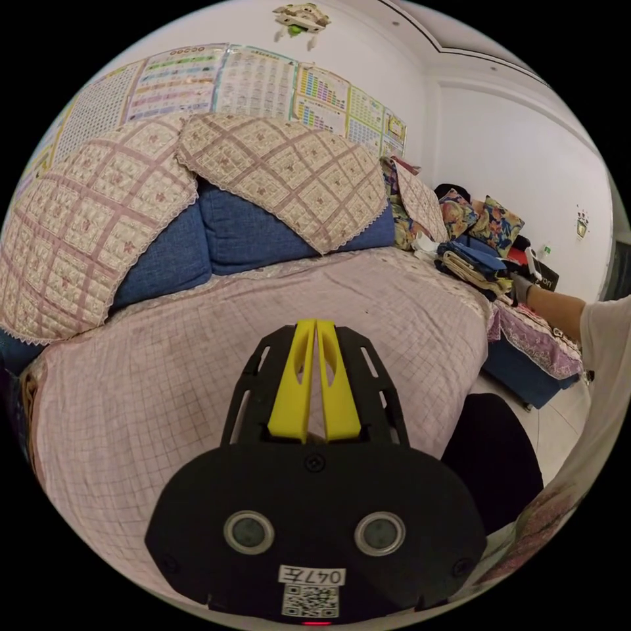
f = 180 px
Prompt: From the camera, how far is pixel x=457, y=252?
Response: About 1141mm.

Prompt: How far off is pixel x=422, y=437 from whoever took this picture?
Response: About 346mm.

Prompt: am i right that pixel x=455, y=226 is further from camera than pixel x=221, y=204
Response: Yes.

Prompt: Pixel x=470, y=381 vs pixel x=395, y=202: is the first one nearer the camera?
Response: Yes.

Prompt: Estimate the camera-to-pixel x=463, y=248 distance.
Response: About 1117mm.

